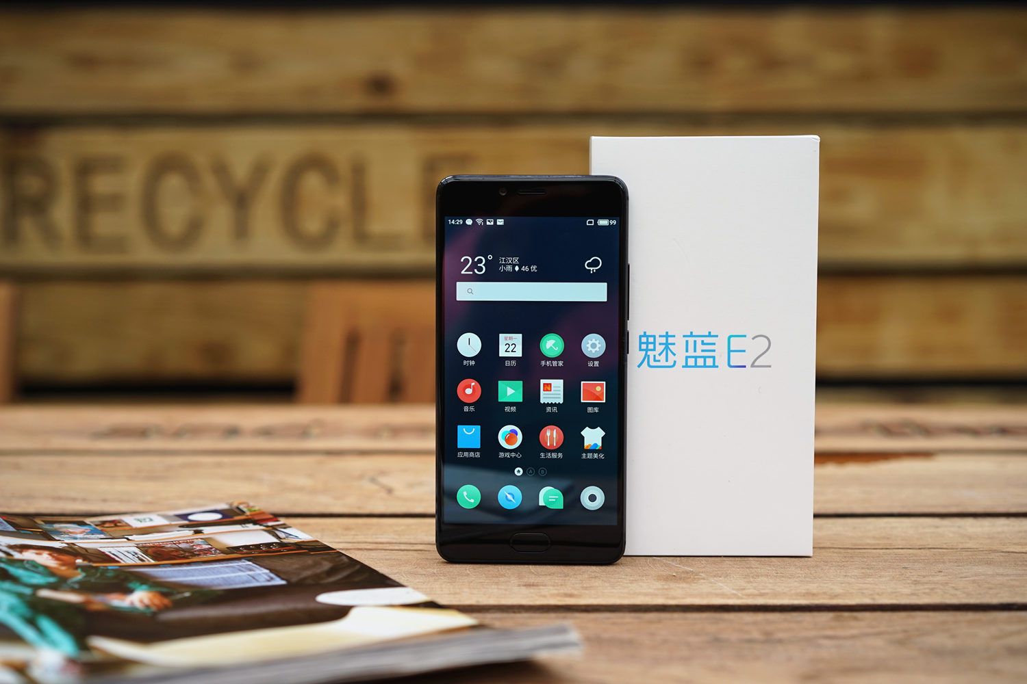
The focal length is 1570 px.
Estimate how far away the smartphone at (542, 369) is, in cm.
62.2
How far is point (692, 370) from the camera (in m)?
0.627
